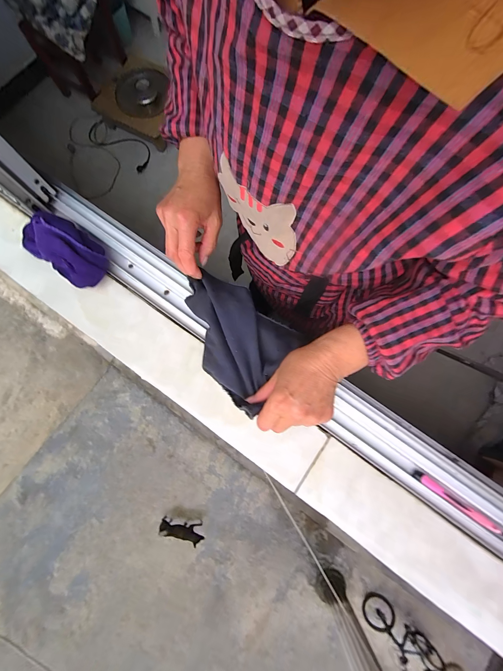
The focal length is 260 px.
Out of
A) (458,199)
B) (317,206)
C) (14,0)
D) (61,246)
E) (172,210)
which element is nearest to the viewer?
(458,199)

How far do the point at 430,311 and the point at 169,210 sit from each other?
1.088 ft

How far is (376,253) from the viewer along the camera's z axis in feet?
0.65

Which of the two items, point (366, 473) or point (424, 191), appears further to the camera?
point (366, 473)

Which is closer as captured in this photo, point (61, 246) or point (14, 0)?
point (61, 246)

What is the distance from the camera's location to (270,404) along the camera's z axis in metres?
0.31

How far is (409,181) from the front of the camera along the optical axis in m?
0.17

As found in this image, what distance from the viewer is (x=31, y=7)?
4.028ft

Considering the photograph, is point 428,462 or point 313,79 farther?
point 428,462

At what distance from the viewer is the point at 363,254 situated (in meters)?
0.21

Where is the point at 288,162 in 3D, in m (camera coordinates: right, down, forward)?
(0.027, -0.130, 0.196)

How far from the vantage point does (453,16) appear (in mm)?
105

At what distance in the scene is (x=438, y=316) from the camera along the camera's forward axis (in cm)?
27.4

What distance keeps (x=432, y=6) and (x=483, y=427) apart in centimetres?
161.3

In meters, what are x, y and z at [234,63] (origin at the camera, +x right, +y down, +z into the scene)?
(-0.011, -0.172, 0.165)

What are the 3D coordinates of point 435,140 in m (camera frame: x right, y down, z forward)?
(0.107, -0.113, 0.151)

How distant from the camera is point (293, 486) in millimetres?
362

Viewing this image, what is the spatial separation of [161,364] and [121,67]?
2192mm

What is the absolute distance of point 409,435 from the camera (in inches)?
14.60

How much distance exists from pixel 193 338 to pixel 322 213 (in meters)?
0.26

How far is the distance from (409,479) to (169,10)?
67.4cm

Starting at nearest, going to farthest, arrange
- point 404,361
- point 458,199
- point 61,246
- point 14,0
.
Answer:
point 458,199 → point 404,361 → point 61,246 → point 14,0

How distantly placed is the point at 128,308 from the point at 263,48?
0.35 meters
